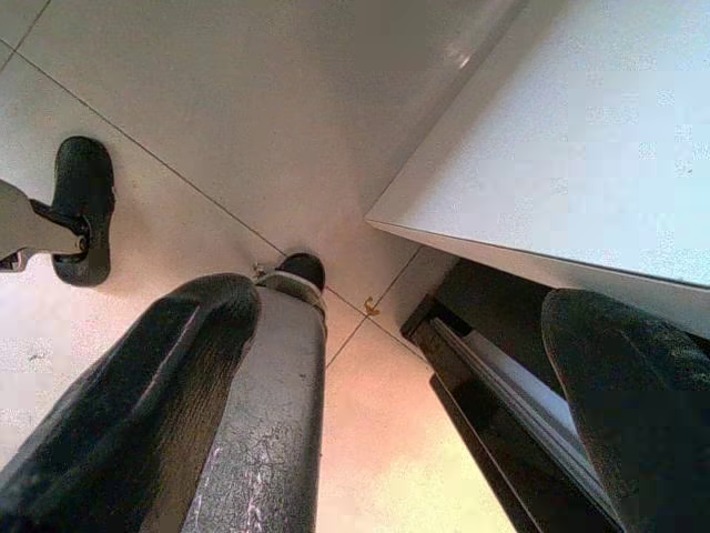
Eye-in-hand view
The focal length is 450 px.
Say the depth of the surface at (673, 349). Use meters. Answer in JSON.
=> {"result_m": 0.069}
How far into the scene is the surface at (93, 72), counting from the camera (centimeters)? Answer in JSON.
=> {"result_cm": 54.1}
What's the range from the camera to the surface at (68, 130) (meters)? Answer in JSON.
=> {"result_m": 0.547}
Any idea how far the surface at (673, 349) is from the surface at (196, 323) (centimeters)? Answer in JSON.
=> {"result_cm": 7.4}
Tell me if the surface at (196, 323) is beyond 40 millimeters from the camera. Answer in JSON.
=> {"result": true}
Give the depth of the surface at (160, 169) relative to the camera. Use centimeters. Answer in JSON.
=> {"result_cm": 57.2}
